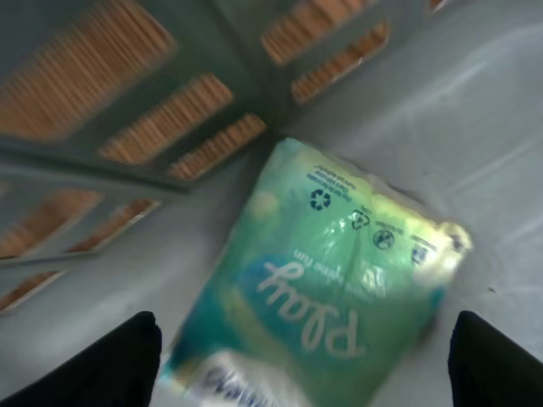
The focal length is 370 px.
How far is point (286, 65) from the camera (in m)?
0.080
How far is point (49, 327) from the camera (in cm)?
12.5
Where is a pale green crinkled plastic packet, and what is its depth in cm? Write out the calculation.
Location: (320, 299)
Opposite edges: (222, 257), (403, 350)
Size in pixels = sqrt((403 - 222)**2 + (350 - 257)**2) = 203 px
True size ~ 4.6 cm
Depth = focal length * true size / size in pixels = 370 * 4.6 / 203 = 8.4 cm
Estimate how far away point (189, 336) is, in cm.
8.5
